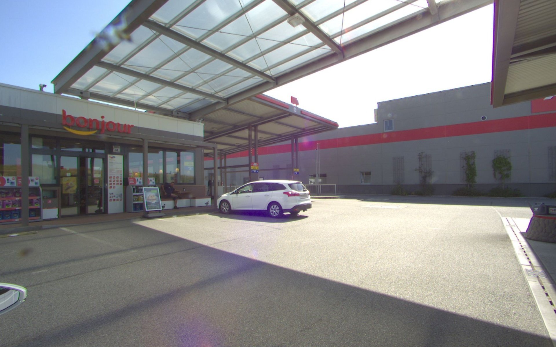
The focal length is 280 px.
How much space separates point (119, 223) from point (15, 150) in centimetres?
1017

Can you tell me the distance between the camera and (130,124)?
1249cm

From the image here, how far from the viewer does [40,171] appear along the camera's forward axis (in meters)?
10.2

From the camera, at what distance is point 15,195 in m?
9.20

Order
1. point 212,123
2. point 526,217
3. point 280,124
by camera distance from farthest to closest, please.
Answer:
point 280,124 > point 212,123 > point 526,217

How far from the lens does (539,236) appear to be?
697 centimetres

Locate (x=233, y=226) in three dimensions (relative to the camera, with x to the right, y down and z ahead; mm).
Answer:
(-1463, 1509, 9257)

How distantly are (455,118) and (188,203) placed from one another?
2358cm

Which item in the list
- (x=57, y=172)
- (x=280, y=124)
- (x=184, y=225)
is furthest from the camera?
(x=280, y=124)

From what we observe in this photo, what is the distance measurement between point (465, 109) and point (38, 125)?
1130 inches

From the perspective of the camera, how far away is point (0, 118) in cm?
799

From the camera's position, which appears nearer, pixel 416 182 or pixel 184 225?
pixel 184 225

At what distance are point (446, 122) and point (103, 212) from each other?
26828mm

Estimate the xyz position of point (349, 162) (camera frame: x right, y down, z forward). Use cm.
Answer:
(770, -170, 3080)

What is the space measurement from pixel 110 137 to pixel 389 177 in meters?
24.5

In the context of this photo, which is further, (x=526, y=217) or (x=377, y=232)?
(x=526, y=217)

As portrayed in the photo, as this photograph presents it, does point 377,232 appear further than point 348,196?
No

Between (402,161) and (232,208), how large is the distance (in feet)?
68.3

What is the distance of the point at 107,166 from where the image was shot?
38.4 ft

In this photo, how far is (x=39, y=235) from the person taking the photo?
756 cm

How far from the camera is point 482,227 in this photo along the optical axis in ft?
30.8

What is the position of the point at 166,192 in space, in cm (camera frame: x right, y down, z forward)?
(-533, 63, 1355)

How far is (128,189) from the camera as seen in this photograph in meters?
12.1
